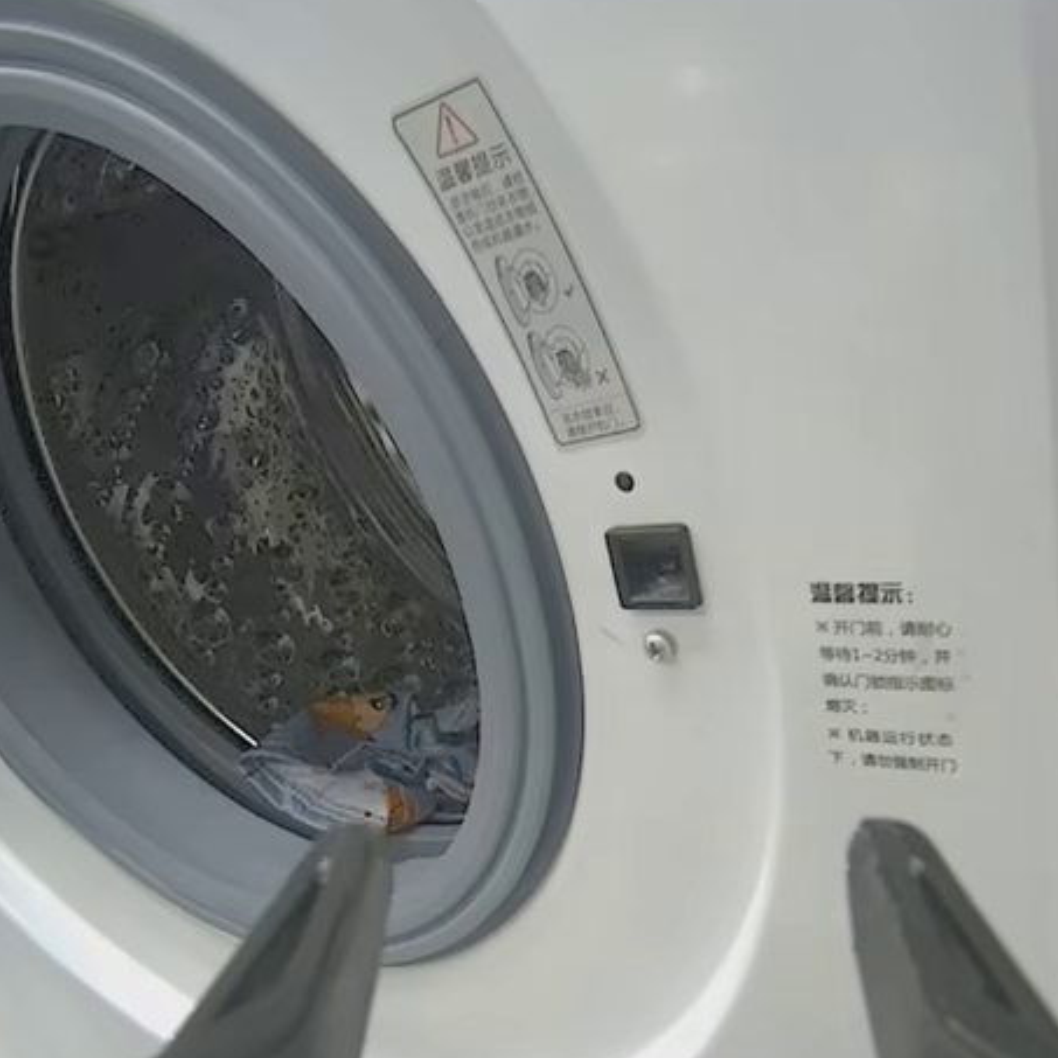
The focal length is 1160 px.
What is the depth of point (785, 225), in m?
0.216
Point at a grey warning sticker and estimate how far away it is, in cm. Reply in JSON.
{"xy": [454, 136], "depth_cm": 25.5}
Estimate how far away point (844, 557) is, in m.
0.244
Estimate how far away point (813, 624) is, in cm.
25.7
